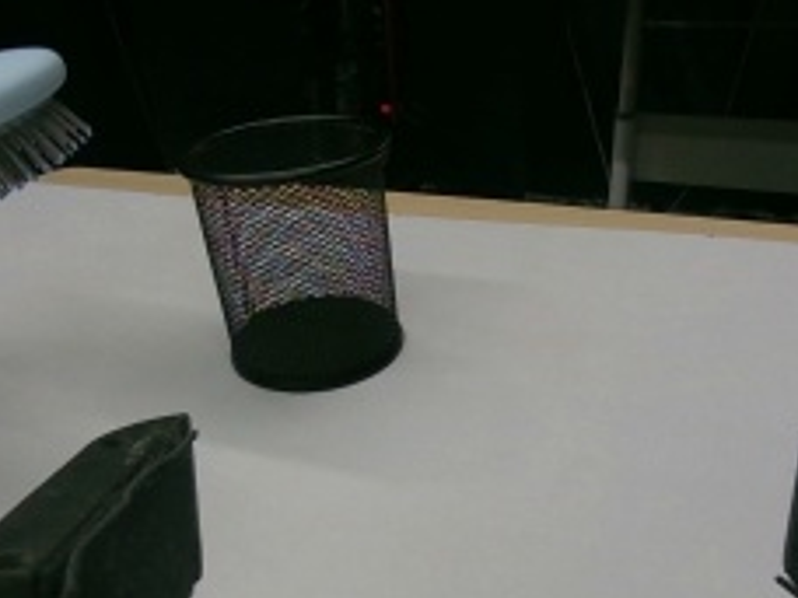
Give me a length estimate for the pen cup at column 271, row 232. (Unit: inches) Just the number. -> 4.8
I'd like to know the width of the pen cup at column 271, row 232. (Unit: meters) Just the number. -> 0.075
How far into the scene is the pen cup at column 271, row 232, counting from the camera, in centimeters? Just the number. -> 29.7
